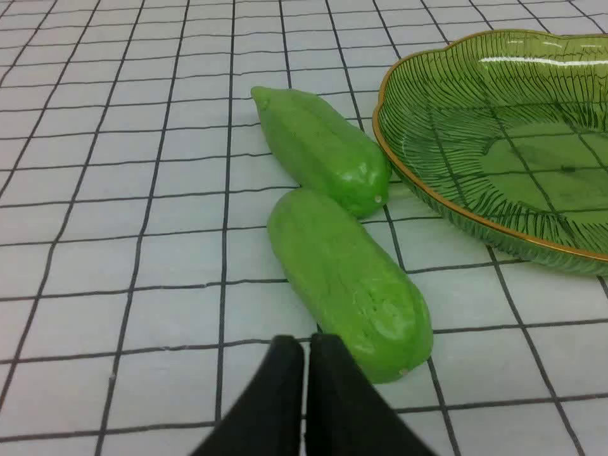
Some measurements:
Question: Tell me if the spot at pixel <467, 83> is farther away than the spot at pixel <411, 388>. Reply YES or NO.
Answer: YES.

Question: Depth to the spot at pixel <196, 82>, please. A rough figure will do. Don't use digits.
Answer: Forty-seven centimetres.

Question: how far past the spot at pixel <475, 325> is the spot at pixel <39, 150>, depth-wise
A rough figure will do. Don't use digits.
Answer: Twelve centimetres.

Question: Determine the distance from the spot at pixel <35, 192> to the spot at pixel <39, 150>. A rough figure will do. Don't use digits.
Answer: Five centimetres.

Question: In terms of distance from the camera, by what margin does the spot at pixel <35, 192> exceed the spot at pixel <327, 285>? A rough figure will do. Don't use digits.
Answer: Twelve centimetres.

